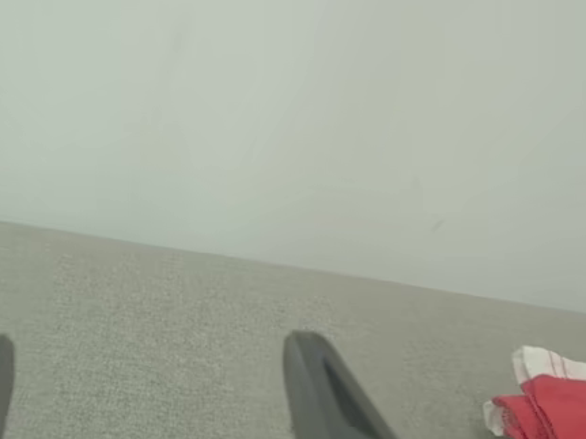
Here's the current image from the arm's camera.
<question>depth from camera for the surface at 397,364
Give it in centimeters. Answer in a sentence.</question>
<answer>The depth of the surface at 397,364 is 37.8 cm.</answer>
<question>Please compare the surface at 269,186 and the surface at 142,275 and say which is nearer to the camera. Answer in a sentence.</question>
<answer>Between the surface at 142,275 and the surface at 269,186, the nearer to the camera turns out to be the surface at 142,275.</answer>
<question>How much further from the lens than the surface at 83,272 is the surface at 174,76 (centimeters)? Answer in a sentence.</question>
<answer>The range offset of the surface at 174,76 beyond the surface at 83,272 is 21.5 cm.</answer>
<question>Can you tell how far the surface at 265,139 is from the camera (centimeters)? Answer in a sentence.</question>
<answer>From the viewpoint of this photo, the surface at 265,139 is 64.8 cm away.</answer>
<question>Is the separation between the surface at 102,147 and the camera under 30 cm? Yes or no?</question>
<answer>No.</answer>
